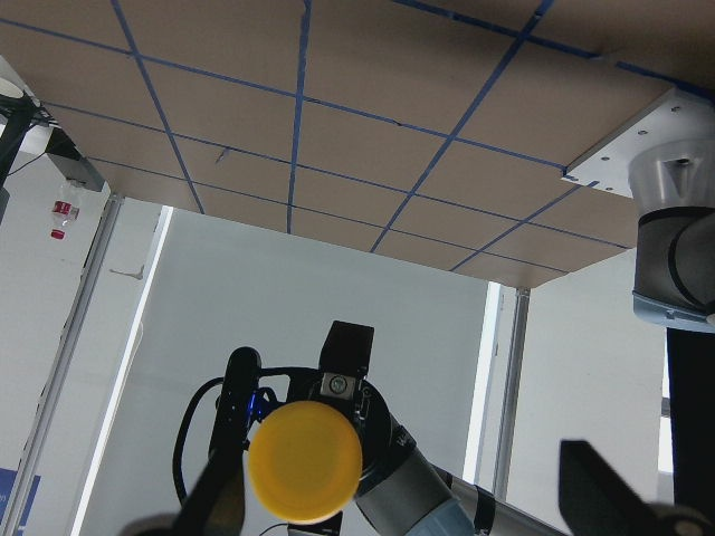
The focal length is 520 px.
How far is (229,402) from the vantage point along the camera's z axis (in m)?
0.38

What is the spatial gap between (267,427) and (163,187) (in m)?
1.17

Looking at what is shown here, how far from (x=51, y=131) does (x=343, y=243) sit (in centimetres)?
75.8

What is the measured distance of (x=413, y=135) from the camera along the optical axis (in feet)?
2.68

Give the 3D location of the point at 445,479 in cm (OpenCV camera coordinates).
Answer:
(9.7, 24.1, 59.1)

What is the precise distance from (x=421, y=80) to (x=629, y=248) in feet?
2.19

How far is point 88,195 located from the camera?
4.828 feet

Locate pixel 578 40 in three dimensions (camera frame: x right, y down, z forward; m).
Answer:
(0.236, -0.246, 0.560)

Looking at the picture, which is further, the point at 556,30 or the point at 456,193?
the point at 456,193

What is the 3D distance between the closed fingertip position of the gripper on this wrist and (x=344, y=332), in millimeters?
165

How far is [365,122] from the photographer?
804mm

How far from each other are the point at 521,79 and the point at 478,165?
0.24 metres

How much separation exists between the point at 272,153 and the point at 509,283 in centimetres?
84.4

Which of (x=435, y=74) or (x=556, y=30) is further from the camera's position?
(x=435, y=74)

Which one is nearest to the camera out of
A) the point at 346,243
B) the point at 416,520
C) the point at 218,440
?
the point at 218,440

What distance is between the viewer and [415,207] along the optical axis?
1093mm

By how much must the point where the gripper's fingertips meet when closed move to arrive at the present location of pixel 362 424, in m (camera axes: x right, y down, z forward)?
(-0.010, 0.042, 0.170)

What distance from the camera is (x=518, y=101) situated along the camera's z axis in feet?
2.24

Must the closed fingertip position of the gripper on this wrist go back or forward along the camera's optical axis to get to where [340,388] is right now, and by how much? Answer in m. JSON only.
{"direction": "forward", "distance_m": 0.121}

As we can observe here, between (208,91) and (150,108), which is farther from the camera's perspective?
(150,108)

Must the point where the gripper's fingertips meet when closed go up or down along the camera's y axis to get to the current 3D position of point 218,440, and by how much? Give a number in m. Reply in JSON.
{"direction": "down", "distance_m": 0.066}

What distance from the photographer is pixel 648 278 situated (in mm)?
663

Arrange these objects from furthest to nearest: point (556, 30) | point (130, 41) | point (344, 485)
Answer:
point (130, 41) → point (556, 30) → point (344, 485)

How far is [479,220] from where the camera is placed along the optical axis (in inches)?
43.39

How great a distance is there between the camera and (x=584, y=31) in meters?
0.55

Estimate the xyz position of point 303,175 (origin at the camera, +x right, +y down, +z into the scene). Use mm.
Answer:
(-114, -186, 1049)

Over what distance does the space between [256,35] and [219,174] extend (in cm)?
51.1
